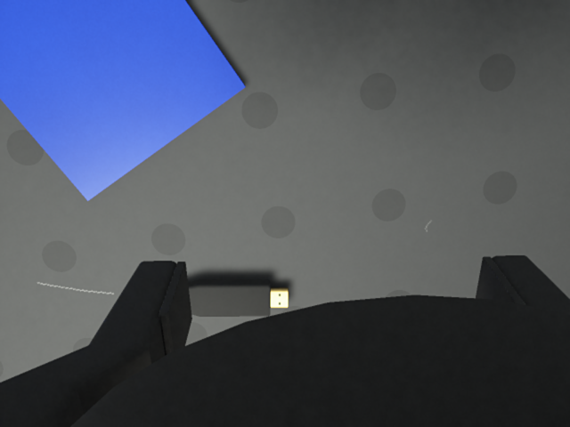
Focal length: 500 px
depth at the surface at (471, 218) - 7.5 inches
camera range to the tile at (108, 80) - 6.7 inches
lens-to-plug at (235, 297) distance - 7.5 inches
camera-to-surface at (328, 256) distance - 7.6 inches
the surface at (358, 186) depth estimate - 7.3 inches
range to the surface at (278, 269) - 7.7 inches
